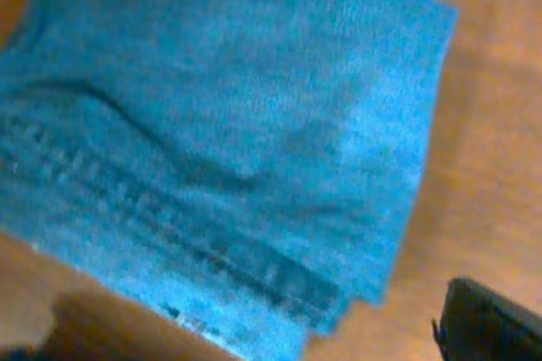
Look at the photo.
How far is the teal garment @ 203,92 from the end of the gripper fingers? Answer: It's 7.5 inches.
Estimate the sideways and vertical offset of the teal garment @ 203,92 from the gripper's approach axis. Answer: You'd move 0.1 inches to the left and 1.2 inches down.
